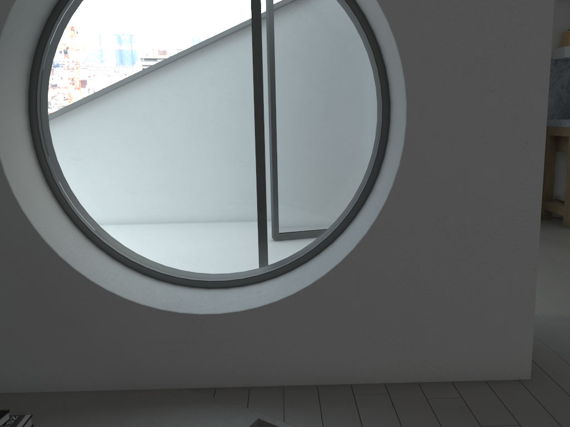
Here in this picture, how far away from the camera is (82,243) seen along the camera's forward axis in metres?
2.01

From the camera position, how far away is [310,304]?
6.12 ft

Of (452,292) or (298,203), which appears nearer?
(452,292)

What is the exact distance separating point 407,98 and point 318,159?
47176 mm

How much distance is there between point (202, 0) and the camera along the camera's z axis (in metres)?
32.3

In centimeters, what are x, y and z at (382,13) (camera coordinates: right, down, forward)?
(34, -64, 171)

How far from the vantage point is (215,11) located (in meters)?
32.7

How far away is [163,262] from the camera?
20295mm

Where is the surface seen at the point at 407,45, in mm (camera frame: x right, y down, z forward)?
(425, -535, 1718)

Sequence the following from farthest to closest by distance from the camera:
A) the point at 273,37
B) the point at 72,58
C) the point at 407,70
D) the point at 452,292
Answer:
the point at 273,37
the point at 72,58
the point at 452,292
the point at 407,70

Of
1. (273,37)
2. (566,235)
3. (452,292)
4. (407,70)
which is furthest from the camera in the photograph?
(273,37)

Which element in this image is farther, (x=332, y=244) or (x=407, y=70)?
(x=332, y=244)

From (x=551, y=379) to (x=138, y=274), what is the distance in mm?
1708

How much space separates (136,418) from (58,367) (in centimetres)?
41

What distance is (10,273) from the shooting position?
1831 millimetres

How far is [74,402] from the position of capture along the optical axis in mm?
1834

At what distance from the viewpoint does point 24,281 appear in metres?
1.84

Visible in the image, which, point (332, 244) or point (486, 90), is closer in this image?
point (486, 90)

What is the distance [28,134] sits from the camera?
77.9 inches

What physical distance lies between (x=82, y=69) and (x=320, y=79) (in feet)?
77.4

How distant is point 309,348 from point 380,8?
127 cm

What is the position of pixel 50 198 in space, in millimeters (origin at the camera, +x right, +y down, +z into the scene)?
(-955, 0, 2009)

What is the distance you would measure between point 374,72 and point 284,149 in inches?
1187
